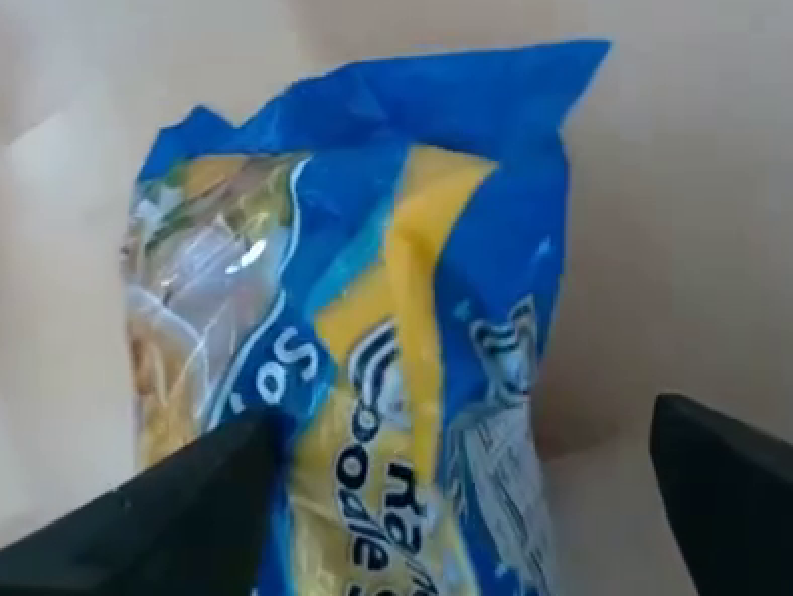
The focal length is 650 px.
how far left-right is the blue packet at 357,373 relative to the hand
1.5 centimeters left
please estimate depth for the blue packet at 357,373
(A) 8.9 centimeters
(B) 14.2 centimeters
(A)
